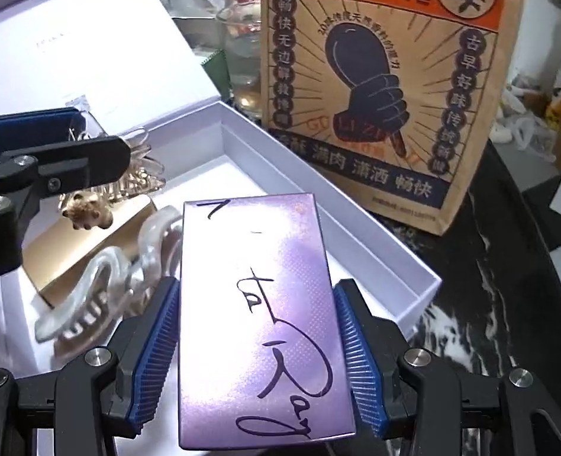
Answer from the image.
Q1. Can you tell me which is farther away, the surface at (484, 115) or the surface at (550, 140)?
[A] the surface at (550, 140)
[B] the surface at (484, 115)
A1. A

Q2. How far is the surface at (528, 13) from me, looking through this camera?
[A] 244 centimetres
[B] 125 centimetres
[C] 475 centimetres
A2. B

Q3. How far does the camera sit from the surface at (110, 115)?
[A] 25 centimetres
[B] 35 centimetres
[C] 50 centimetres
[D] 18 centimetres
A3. A

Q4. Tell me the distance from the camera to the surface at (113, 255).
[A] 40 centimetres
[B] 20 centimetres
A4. B

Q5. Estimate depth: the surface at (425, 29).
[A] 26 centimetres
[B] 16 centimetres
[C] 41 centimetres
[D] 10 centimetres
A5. B

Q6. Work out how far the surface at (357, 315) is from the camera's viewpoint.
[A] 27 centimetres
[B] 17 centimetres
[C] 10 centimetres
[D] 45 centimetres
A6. C

